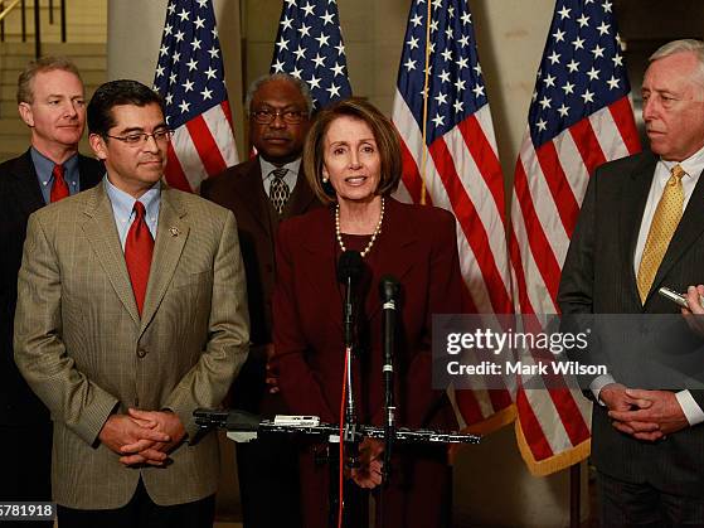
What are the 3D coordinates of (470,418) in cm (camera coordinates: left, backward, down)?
(-46, -422, 60)

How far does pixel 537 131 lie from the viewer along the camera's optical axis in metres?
4.23

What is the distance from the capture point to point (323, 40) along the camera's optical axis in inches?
173

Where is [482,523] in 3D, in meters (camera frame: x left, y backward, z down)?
(-0.59, -4.91, 1.17)

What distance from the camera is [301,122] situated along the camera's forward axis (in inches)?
151

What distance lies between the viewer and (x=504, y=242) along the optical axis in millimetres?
4229

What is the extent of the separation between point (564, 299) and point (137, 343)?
120 cm

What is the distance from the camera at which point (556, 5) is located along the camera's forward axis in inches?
168

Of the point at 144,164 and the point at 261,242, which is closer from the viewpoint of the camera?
the point at 144,164

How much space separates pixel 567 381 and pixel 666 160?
3.89 ft

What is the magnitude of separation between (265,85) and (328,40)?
62 centimetres

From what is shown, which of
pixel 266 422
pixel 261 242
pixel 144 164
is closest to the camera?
pixel 266 422

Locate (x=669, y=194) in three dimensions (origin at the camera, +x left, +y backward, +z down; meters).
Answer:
(-0.86, -2.95, -0.19)

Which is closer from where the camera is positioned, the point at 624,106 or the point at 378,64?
the point at 624,106

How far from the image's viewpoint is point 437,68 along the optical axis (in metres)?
4.25

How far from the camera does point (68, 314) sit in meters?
2.95

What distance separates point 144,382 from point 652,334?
1.38 metres

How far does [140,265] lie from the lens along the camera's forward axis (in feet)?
9.81

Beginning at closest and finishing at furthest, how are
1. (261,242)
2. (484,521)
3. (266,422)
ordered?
1. (266,422)
2. (261,242)
3. (484,521)

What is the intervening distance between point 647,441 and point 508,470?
2.01 m

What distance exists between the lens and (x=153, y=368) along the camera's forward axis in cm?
296

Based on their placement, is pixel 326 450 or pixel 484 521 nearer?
pixel 326 450

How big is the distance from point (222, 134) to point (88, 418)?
1.84 m
